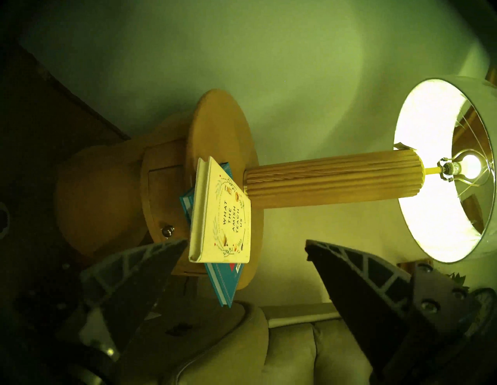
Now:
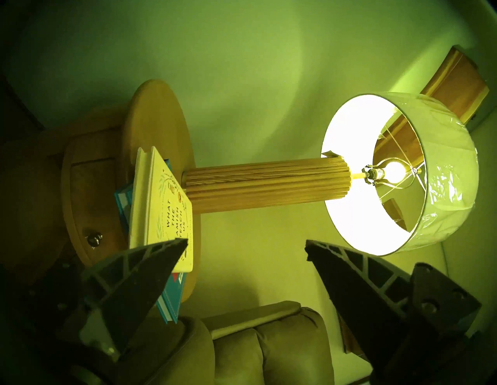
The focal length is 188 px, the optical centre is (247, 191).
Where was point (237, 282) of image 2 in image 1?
[300, 277]
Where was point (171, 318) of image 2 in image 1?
[226, 302]
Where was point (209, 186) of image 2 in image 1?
[268, 184]
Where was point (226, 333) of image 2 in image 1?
[282, 324]
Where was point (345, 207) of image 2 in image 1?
[420, 206]
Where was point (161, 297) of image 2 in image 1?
[217, 284]
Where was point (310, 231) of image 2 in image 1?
[385, 231]
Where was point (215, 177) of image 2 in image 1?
[274, 175]
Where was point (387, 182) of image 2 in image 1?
[463, 178]
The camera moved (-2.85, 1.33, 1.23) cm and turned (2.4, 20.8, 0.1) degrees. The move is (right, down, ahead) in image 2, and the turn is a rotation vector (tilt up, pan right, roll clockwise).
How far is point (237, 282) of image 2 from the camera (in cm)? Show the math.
In image 1: (300, 277)
Lens distortion: small
With the camera's turn undone = (300, 277) rotated by (-2.4, -20.8, -0.1) degrees = (231, 284)
Shift in x = 231 - 237 = -6 px, too small to triangulate
Depth by eye ≈ 113.3 cm
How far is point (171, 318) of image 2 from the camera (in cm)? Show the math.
In image 1: (226, 302)
Lens distortion: too large to triangulate
Depth by eye ≈ 24.7 cm
